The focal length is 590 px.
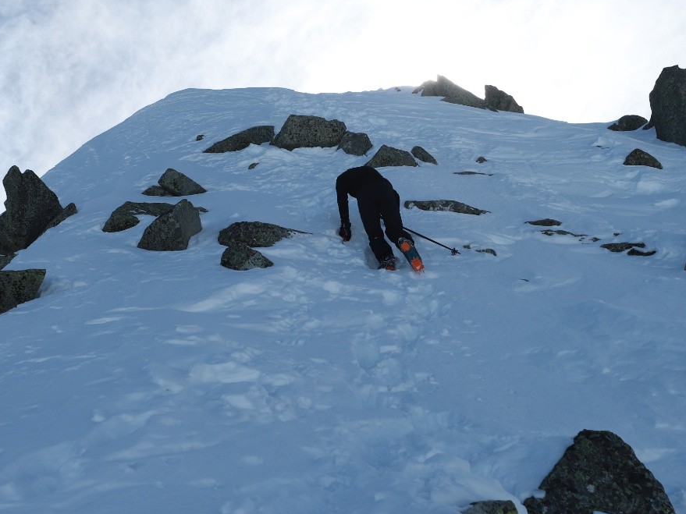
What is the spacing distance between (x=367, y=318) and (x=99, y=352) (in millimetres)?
3604

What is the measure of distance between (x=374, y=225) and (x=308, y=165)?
22.8 ft

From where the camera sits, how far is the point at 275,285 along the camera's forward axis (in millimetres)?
9291

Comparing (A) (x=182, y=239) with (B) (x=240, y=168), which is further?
(B) (x=240, y=168)

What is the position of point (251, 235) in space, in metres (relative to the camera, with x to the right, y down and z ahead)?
(-1.82, -0.42, 11.50)

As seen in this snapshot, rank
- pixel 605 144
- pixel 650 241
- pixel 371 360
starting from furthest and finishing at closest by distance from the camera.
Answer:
pixel 605 144 → pixel 650 241 → pixel 371 360

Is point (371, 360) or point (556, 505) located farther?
point (371, 360)

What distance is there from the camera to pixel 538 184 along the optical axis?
15.7 m

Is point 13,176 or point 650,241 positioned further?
point 13,176

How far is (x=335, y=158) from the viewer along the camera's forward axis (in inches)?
699

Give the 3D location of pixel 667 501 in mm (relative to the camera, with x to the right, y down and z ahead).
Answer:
(2277, 1736, 4273)

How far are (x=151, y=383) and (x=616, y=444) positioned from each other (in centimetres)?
425

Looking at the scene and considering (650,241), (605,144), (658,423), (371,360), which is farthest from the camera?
(605,144)

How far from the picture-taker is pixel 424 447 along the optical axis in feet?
17.0

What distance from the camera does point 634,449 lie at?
5331 mm

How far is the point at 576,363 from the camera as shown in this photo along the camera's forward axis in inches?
276

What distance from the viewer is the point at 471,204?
1384cm

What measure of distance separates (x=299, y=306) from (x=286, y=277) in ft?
3.79

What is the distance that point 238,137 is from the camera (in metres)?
19.8

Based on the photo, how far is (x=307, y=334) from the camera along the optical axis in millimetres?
7643

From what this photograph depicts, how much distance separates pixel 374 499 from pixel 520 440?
1.81 meters

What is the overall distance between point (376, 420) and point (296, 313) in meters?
3.06

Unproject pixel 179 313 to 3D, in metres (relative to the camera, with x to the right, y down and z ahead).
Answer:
(-2.30, 0.79, 8.05)
